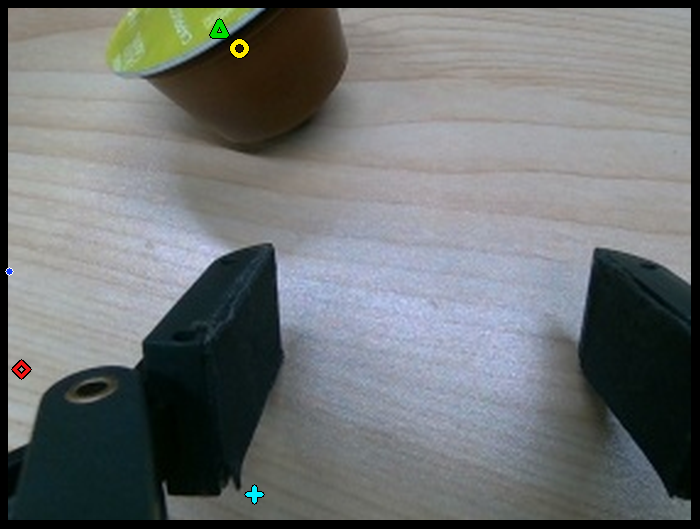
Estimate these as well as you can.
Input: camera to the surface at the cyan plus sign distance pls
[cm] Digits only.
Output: 9
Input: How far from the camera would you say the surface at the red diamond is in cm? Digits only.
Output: 11
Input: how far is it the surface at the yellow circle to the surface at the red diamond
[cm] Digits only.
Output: 8
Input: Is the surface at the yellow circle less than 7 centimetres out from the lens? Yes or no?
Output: No
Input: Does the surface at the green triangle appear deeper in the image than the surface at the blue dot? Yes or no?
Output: No
